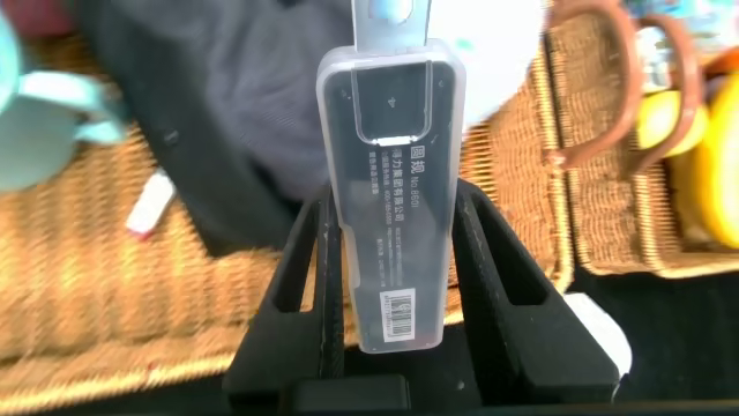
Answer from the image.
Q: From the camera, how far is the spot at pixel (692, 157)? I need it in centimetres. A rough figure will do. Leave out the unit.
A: 34
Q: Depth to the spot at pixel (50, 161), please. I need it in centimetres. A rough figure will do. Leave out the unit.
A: 19
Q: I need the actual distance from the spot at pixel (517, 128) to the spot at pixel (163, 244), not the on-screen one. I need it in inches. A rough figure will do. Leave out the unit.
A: 10
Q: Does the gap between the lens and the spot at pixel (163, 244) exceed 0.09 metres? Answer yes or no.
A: Yes.
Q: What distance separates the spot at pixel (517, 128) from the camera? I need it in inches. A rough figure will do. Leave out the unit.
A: 11
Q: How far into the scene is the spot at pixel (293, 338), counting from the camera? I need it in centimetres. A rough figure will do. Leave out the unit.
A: 7
